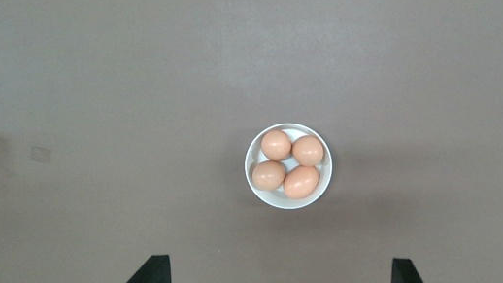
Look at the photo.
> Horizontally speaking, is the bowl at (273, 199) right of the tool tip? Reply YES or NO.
NO.
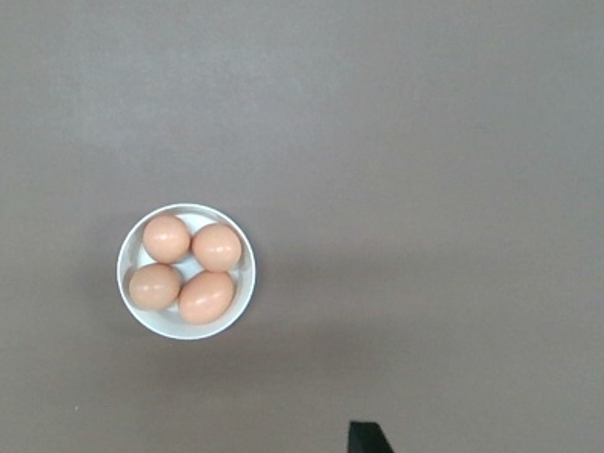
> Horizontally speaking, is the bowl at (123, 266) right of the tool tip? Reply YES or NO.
NO.
